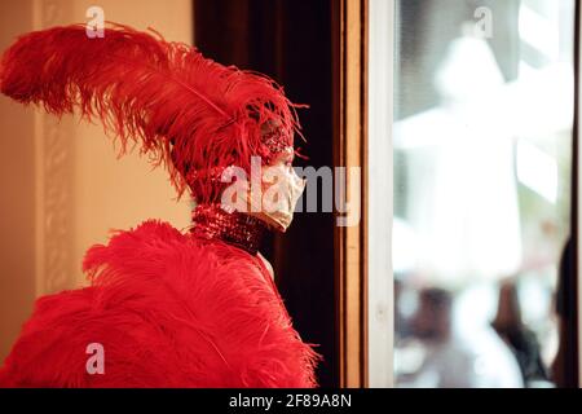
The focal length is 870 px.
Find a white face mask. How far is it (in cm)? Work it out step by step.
Pixel: (265, 192)
Endpoints: (223, 193), (304, 188)
Span in the image = sqrt((304 - 223)^2 + (193 - 188)^2) = 81 px
Physical span: about 12.5 cm
Distance from the camera = focal length * physical span / span in the image = 870 * 12.5 / 81 = 134.3 cm
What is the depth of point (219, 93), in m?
1.306
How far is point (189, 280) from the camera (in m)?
1.252
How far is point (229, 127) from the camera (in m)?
1.297
